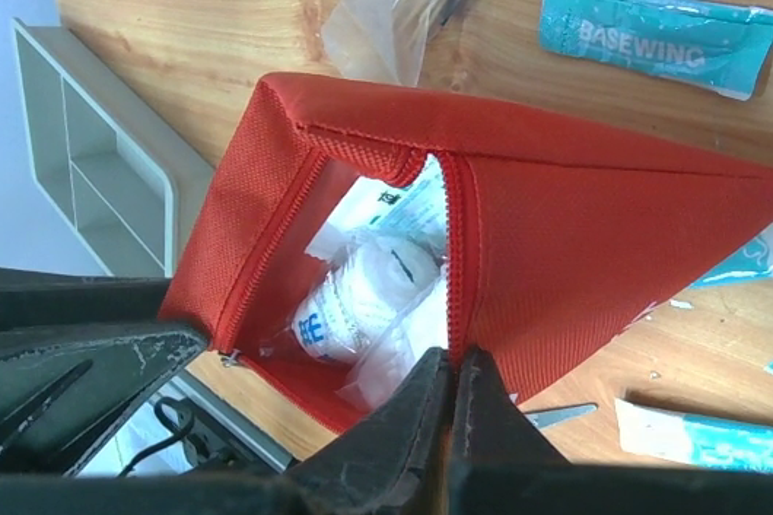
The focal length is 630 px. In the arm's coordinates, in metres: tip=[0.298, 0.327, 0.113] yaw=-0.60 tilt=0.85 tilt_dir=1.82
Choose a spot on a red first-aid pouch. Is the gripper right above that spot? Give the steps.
Red first-aid pouch: at (598, 212)
Going straight down, the gripper lands at: (640, 261)
Offset right in the image ≈ 0.020 m (as if seen from straight overhead; perspective puts the point's pixel left of the landing spot)
Offset up in the image ≈ 0.033 m
Image right, in the arm's axes = (cos(yaw), sin(yaw)) = (cos(-0.60), sin(-0.60)) = (0.825, -0.565)
Image up, in the arm's axes = (-sin(yaw), cos(yaw)) = (0.565, 0.825)
Move = offset right × image right + offset up × image up = 0.020 × (0.825, -0.565) + 0.033 × (0.565, 0.825) = (0.035, 0.016) m
Target = tip + move = (0.298, 0.327) + (0.035, 0.016) = (0.333, 0.343) m
Length of the move = √(0.035² + 0.016²) = 0.038 m
Lined up (within 0.02 m)? 0.038 ≥ 0.02, so no
